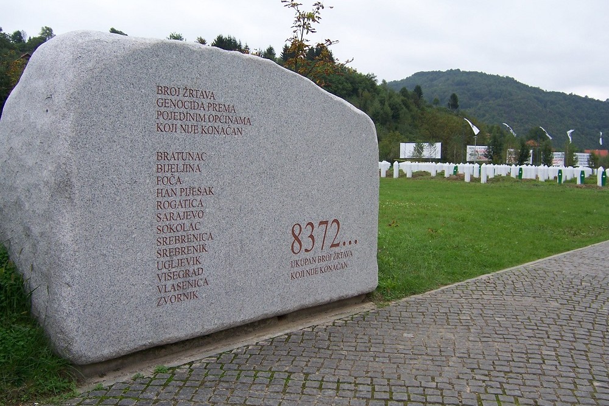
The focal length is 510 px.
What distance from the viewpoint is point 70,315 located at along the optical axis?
347cm

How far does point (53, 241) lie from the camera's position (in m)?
3.45

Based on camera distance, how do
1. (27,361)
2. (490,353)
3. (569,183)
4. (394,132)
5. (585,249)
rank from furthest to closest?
(394,132)
(569,183)
(585,249)
(490,353)
(27,361)

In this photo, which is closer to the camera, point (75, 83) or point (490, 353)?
point (75, 83)

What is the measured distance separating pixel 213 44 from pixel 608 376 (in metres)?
9.28

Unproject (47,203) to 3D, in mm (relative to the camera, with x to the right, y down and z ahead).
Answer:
(-1746, 0, 3467)

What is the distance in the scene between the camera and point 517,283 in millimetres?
6754

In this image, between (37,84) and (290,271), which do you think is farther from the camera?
(290,271)

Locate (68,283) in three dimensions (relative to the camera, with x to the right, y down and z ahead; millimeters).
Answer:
(-1595, 547, 3453)

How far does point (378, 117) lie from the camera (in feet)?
203

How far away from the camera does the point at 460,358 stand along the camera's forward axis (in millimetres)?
4285

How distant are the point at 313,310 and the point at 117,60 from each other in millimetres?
3028

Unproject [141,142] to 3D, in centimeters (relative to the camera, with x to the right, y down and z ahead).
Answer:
(-120, -44, 377)

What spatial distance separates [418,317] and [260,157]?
2.37 meters

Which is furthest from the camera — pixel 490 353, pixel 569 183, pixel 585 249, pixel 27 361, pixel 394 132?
pixel 394 132

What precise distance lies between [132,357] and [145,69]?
218 centimetres

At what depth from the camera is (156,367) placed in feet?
12.7

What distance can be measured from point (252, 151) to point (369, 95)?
202 feet

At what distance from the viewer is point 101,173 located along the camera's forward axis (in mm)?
3578

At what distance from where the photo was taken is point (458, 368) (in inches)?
160

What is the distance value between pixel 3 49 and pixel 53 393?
13483mm

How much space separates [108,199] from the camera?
361cm
